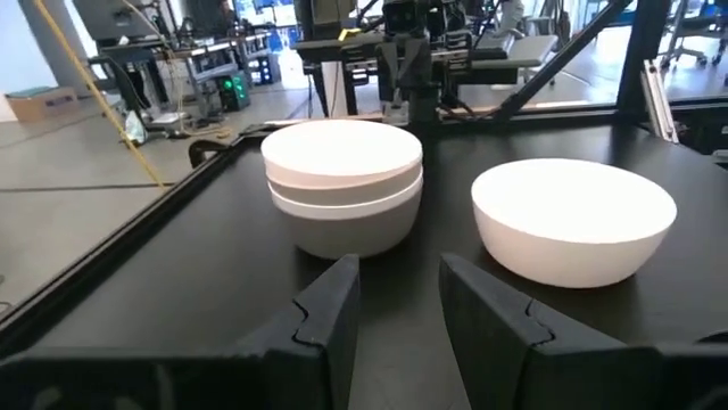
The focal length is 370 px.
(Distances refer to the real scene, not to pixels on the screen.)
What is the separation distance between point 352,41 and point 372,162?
28.2cm

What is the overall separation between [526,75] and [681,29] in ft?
12.540

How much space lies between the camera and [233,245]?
1.377ft

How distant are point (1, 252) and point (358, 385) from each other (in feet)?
9.790

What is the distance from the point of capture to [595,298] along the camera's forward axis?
29.2 centimetres

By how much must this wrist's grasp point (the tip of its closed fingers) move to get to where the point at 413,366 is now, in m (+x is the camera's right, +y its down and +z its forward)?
(0.022, 0.091, 0.147)

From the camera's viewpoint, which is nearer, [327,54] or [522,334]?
[522,334]

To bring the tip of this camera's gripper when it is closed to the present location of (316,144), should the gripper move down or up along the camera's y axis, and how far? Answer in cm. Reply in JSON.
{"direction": "up", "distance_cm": 8.2}

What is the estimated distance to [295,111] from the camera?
14.840 feet

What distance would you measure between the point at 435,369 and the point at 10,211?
3.714 m

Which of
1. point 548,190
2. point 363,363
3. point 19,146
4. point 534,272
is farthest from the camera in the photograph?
point 19,146

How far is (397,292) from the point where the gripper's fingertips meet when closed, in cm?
22.2

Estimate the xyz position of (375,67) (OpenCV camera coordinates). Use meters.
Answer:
(0.013, -0.206, 0.539)

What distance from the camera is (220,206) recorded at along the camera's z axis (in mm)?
514

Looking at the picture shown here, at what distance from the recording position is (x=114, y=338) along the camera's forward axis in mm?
309

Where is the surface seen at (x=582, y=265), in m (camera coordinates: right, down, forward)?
(0.161, 0.043, 0.272)

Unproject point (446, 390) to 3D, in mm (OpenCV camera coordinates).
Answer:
(52, 118, 238)

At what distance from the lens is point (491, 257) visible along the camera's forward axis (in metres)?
0.352

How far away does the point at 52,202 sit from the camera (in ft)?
9.316

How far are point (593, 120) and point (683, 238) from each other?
15.14 inches

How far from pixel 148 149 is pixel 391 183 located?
4213 millimetres

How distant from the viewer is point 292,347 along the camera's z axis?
0.187 ft

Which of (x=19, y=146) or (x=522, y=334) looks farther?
(x=19, y=146)

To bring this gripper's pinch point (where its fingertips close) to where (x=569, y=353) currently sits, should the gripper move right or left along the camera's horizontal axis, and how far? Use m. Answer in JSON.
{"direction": "right", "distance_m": 0.018}

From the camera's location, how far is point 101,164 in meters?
3.542

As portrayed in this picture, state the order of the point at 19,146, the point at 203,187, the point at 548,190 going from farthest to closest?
the point at 19,146 → the point at 203,187 → the point at 548,190

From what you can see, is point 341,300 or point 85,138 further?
point 85,138
